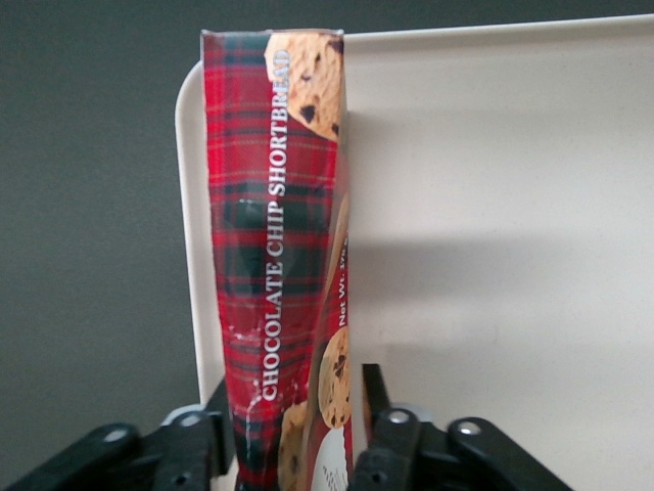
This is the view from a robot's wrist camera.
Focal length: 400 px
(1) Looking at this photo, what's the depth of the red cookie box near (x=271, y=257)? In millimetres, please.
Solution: Around 102mm.
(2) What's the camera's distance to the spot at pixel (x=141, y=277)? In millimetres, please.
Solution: The camera is 199mm from the spot at pixel (x=141, y=277).
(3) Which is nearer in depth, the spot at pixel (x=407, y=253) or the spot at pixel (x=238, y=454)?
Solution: The spot at pixel (x=238, y=454) is in front.
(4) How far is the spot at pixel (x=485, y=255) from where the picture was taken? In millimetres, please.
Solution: The camera is 193mm from the spot at pixel (x=485, y=255).
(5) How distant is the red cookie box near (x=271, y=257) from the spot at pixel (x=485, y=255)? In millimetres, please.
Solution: Around 129mm, point to point.
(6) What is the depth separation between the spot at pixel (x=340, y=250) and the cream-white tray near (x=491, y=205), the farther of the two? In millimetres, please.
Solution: Around 30mm, I think.
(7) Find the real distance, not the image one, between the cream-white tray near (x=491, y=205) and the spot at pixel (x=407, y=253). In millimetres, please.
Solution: It's about 46mm.
